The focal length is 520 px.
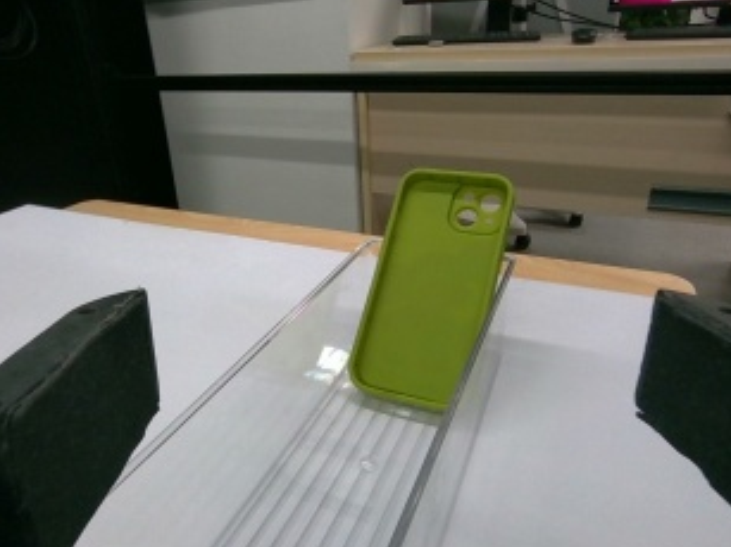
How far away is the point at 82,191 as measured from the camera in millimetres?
1575

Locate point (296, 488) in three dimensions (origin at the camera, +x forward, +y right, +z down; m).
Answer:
(0.254, -0.034, 0.107)

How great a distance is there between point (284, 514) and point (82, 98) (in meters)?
1.638

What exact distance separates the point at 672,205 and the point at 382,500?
135.3 cm

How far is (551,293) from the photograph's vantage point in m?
0.424

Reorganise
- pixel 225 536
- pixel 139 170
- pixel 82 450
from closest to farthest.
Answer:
pixel 82 450
pixel 225 536
pixel 139 170

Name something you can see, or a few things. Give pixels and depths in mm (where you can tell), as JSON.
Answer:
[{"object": "long clear plastic tray", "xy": [346, 467]}, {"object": "green phone case", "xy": [434, 286], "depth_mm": 323}]

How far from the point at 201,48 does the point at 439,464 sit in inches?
68.10

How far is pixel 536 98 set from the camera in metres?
1.343

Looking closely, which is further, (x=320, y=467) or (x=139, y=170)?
(x=139, y=170)

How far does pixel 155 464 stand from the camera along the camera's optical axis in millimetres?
206

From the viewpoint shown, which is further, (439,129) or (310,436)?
(439,129)

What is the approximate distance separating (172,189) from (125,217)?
104.2 centimetres

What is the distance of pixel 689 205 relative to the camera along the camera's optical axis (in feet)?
4.296

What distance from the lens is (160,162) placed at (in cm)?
164.7

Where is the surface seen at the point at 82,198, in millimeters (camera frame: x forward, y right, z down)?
(1582, -886, -235)

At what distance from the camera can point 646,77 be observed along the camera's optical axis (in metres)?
0.948

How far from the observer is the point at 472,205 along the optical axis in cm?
33.8
